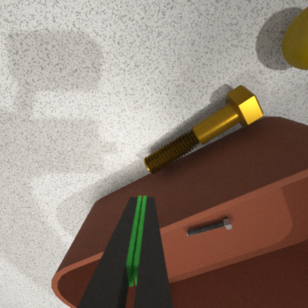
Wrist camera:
Tell me: pixel (x=11, y=119) or the bin @ (x=269, y=233), which is nearer the camera?
Pixel (x=11, y=119)

Along the viewing direction, how far away is pixel (x=60, y=226)? (Unit: centimetres)
23.3 cm

depth of the bolt @ (x=211, y=226)
(Unit: centimetres)
20.5 cm

